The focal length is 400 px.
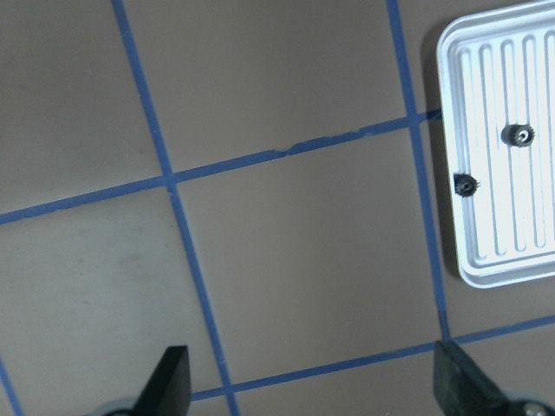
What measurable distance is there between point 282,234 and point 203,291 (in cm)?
10.3

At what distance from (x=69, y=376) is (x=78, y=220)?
0.592ft

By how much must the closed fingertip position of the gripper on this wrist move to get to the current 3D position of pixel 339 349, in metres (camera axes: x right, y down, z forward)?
(0.053, 0.096, 0.276)

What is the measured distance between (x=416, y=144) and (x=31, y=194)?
0.380 metres

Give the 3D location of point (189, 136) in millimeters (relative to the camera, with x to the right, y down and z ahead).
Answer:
(-86, -68, 385)

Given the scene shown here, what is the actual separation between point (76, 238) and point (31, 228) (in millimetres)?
46

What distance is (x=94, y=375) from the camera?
443 millimetres

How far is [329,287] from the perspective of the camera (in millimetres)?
421

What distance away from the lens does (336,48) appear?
14.51 inches

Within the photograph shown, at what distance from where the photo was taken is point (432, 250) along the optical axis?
1.353 feet

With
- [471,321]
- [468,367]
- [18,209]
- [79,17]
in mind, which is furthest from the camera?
[471,321]

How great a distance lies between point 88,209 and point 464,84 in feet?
1.251

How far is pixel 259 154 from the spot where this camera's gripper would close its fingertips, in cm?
25.6

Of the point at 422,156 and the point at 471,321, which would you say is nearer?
the point at 422,156

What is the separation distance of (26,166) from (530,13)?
49.2cm

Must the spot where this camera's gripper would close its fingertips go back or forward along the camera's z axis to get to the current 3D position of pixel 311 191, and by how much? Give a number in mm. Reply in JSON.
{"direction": "forward", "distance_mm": 238}

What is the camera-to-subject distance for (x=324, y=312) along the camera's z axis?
16.80 inches

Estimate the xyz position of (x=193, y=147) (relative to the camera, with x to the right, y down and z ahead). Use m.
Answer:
(-0.082, -0.058, 0.388)

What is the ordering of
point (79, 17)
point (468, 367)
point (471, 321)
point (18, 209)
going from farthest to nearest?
point (471, 321), point (18, 209), point (79, 17), point (468, 367)

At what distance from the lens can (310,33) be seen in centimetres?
36.6

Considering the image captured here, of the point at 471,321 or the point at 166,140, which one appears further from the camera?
the point at 471,321

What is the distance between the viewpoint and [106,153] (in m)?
0.389

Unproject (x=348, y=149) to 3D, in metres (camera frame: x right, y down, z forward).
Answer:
(0.066, -0.057, 0.389)

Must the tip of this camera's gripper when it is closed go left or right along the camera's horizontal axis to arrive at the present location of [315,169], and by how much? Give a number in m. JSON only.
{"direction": "right", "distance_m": 0.023}

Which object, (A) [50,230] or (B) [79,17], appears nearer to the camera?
(B) [79,17]

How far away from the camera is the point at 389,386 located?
1.465 ft

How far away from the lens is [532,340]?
1.427ft
